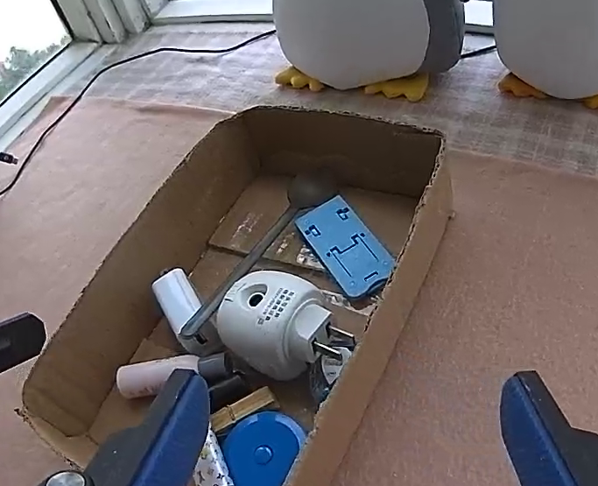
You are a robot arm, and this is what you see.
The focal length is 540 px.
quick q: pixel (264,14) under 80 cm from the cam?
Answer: Yes.
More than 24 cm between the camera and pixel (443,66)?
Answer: Yes.
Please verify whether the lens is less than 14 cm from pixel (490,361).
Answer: No.
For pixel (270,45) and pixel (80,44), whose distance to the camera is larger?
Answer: Pixel (80,44).
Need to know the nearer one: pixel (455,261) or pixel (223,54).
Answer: Pixel (455,261).
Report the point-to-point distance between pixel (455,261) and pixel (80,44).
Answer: 65.0 cm.
